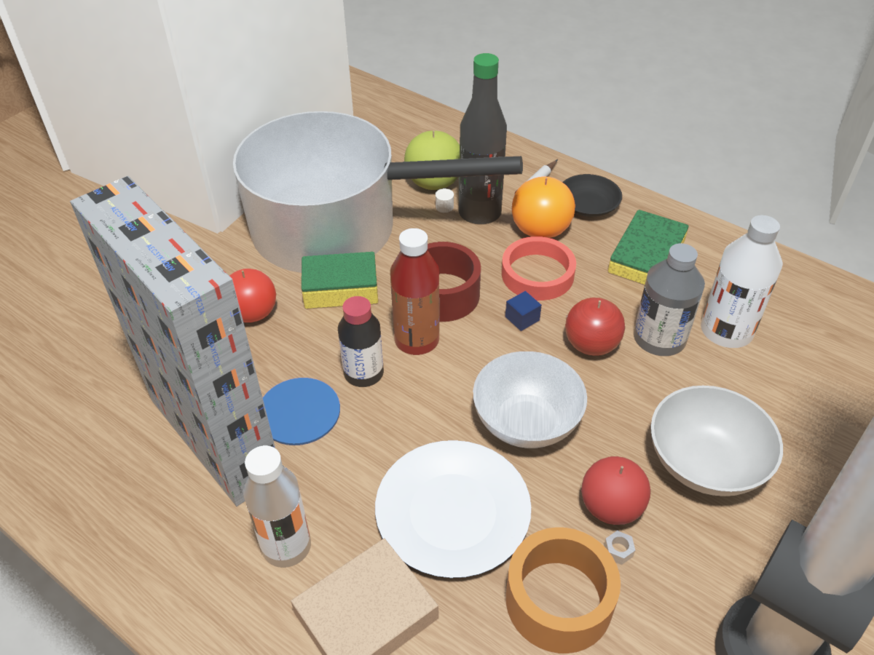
(1) What is the true 3D distance from point (20, 306) to the sponge at (645, 244), in millimeters?
Solution: I get 793 millimetres.
(2) how far is the pot at (328, 173) from the bottle at (669, 303) in real life
[millimeters]
Solution: Estimated: 534 millimetres.
(3) what depth is the sponge at (645, 244) at
[millimeters]
Solution: Roughly 1090 millimetres.
(4) If I'm looking through this camera, how far away is point (462, 298), in millimeters?
Solution: Maybe 1015 millimetres.
(5) what depth is the bottle at (669, 303) at
[millimeters]
Solution: Approximately 934 millimetres.
(6) Could you estimate how far the pot at (328, 173) is from the camera, in millimeters?
Solution: 1214 millimetres.
(7) Find how much deeper point (358, 132) is than point (406, 477) in this image. [millimeters]
Solution: Depth difference is 273 millimetres.
(8) Estimate the distance from the camera to point (20, 306). [millimeters]
Solution: Looks like 1059 millimetres.
